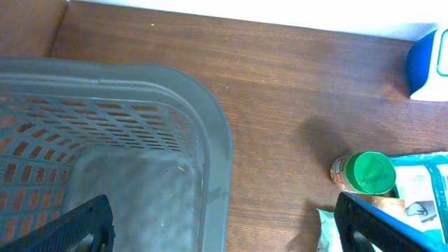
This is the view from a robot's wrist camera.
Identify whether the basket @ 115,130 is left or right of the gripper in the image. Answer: left
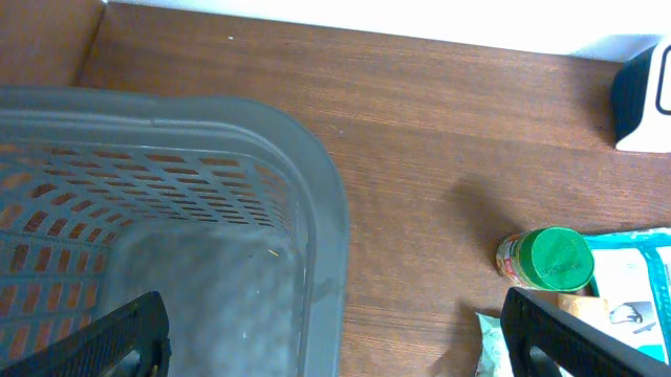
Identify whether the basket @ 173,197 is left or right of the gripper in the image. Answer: left
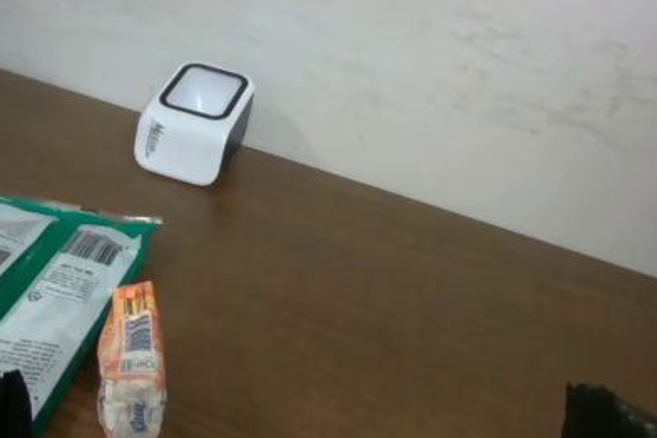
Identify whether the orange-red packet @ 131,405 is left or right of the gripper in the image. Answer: left
